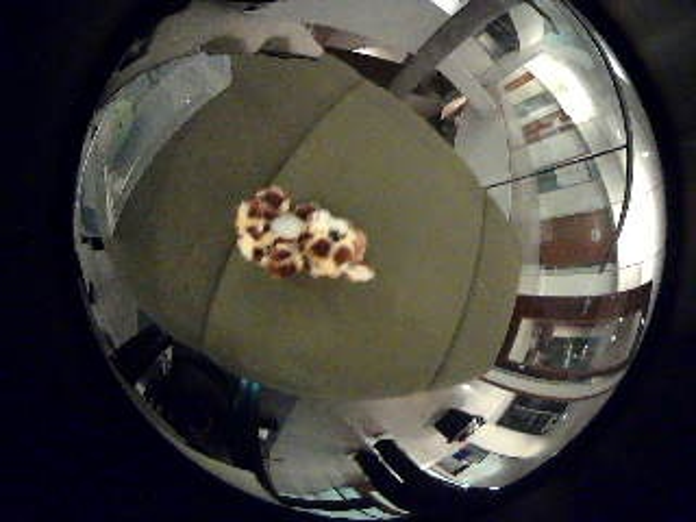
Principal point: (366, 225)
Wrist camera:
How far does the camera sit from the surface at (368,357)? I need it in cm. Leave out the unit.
25.3
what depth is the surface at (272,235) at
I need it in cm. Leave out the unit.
15.6
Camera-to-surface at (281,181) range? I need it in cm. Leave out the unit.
23.8
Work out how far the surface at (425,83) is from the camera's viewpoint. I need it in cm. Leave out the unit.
434.5
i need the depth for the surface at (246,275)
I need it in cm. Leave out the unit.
19.9
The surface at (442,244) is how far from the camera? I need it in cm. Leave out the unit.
37.6
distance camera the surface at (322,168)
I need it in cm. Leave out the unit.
27.1
